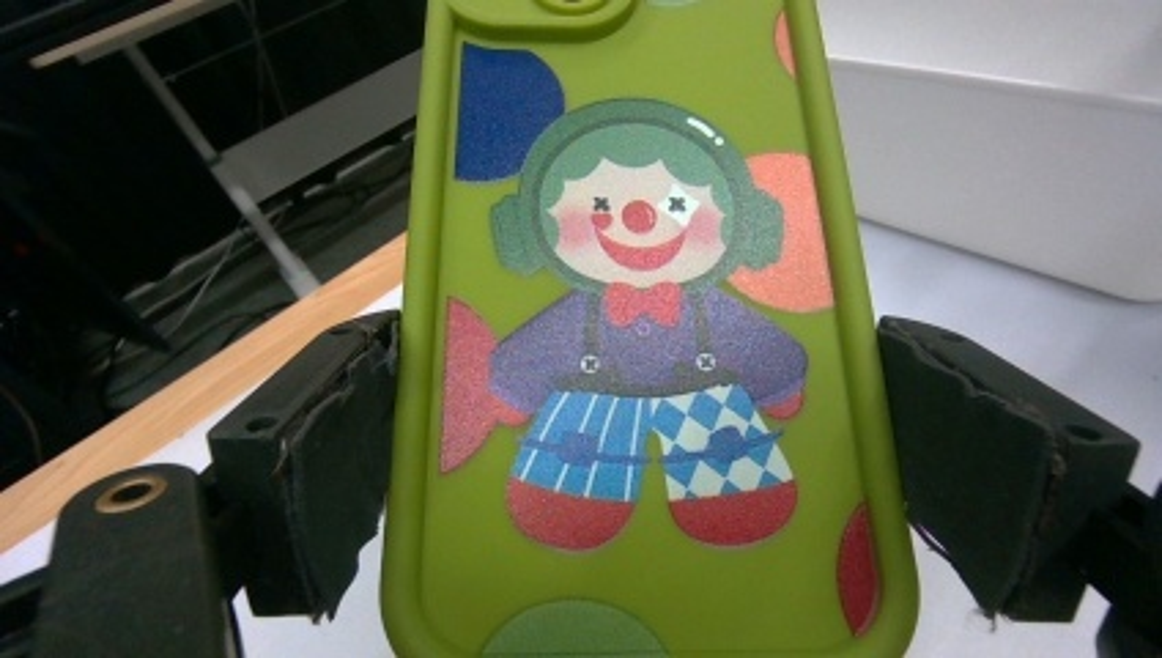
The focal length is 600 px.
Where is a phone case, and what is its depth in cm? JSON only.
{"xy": [648, 508], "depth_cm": 8.0}
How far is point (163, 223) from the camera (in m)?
1.826
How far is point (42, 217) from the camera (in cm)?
115.8
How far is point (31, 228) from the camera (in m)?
1.163
